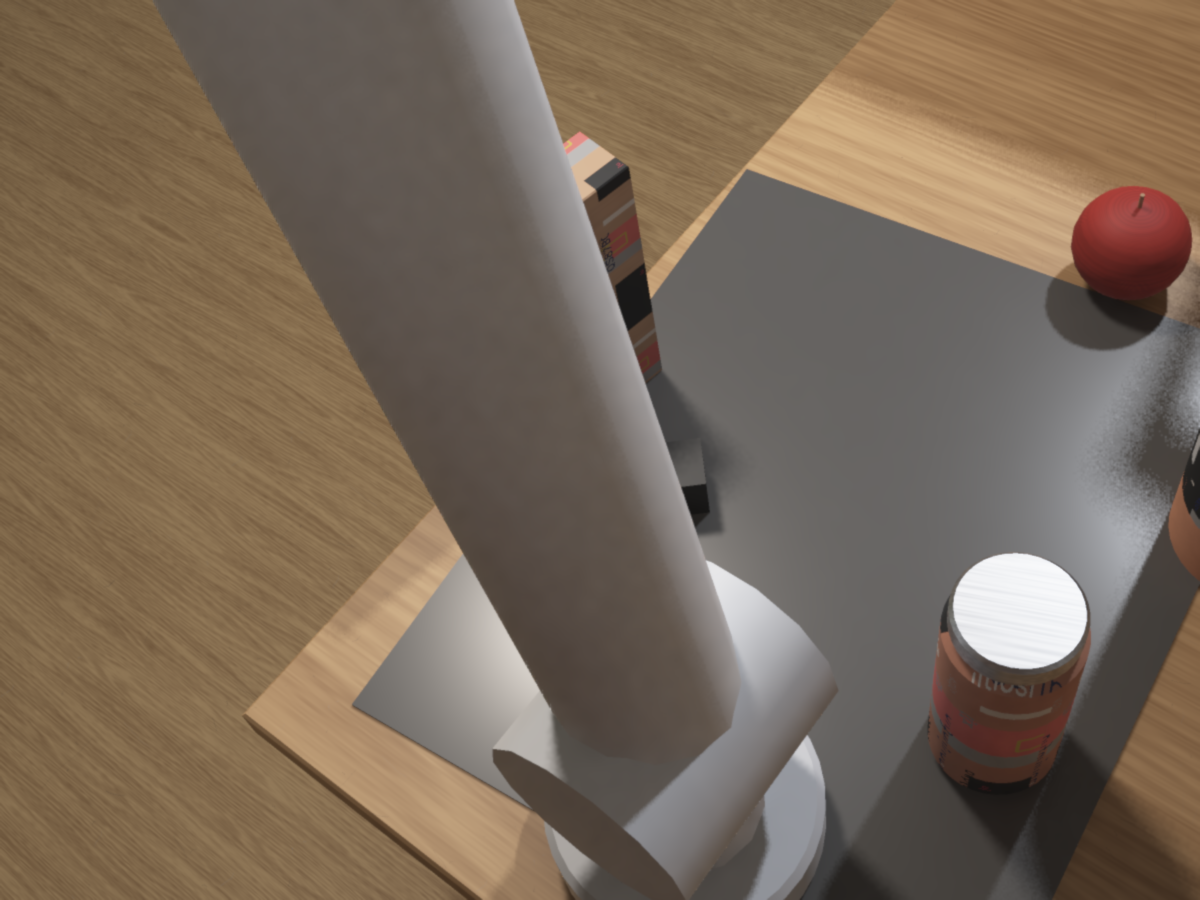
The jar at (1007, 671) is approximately 6cm in width.
